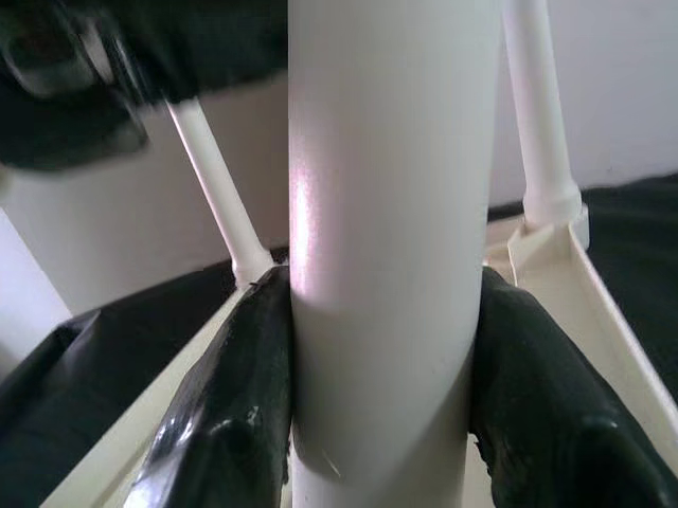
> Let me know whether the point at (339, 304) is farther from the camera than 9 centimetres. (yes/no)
No.
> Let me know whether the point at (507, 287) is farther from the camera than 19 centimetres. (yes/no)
No.
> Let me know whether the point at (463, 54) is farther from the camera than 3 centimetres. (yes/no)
Yes.
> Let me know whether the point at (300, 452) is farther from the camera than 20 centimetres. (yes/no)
No.
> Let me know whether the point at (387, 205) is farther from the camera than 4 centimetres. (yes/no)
Yes.
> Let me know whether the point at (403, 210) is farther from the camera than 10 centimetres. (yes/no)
No.
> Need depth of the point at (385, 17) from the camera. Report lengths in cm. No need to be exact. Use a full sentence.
Relative to the camera, the point at (385, 17) sits at a depth of 6 centimetres.
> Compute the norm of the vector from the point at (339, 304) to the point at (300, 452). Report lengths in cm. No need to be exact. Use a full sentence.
A straight line from the point at (339, 304) to the point at (300, 452) would be 3 centimetres long.
